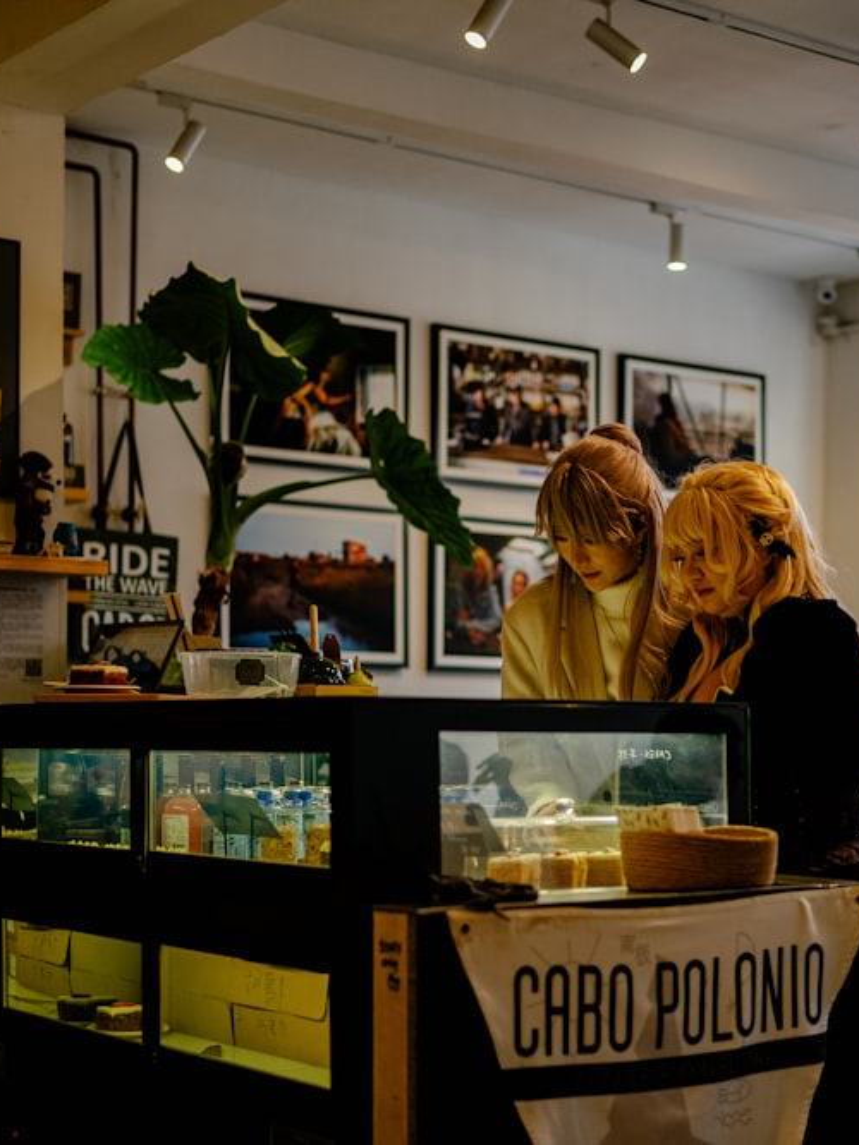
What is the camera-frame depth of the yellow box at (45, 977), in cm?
355.9
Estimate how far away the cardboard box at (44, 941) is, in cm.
357.2
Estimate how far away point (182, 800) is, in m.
3.066
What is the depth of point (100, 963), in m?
3.416
